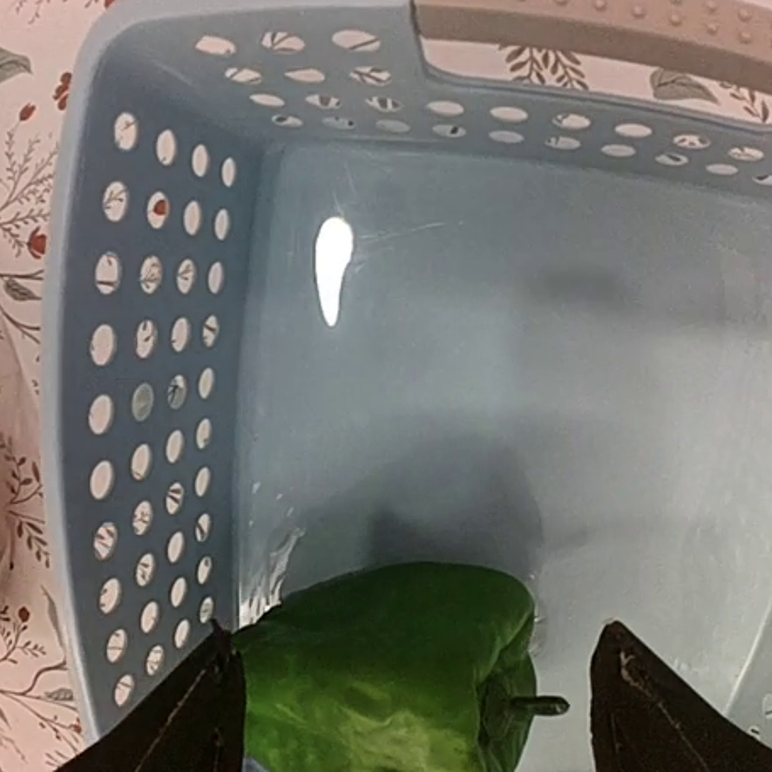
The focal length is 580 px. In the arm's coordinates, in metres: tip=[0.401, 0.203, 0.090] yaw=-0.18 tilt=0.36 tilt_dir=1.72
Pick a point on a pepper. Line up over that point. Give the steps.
Pepper: pixel (396, 669)
Where the gripper would land: (445, 505)
Offset right in the picture: about -0.007 m
Offset up in the picture: about -0.021 m
Picture right, in the arm's axes = (cos(yaw), sin(yaw)) = (cos(-0.18), sin(-0.18)) = (0.984, -0.179)
Picture up, in the arm's axes = (-sin(yaw), cos(yaw)) = (0.179, 0.984)
Move = offset right * picture right + offset up * picture up = -0.007 * (0.984, -0.179) + (-0.021) * (0.179, 0.984) = (-0.011, -0.019) m
Target = tip + move = (0.401, 0.203) + (-0.011, -0.019) = (0.390, 0.184) m
Distance to move = sqrt((-0.011)^2 + (-0.019)^2) = 0.022 m
Already lined up (within 0.02 m)? 0.022 >= 0.02, so no
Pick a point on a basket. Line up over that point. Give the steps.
Basket: pixel (606, 348)
Where the gripper would land: (445, 505)
Offset right in the picture: about 0.048 m
Offset up in the picture: about 0.048 m
Picture right, in the arm's axes = (cos(yaw), sin(yaw)) = (cos(-0.18), sin(-0.18)) = (0.984, -0.179)
Picture up, in the arm's axes = (-sin(yaw), cos(yaw)) = (0.179, 0.984)
Move = offset right * picture right + offset up * picture up = 0.048 * (0.984, -0.179) + 0.048 * (0.179, 0.984) = (0.056, 0.039) m
Target = tip + move = (0.401, 0.203) + (0.056, 0.039) = (0.457, 0.242) m
Distance to move = sqrt(0.056^2 + 0.039^2) = 0.068 m
Already lined up (within 0.02 m)? 0.068 >= 0.02, so no
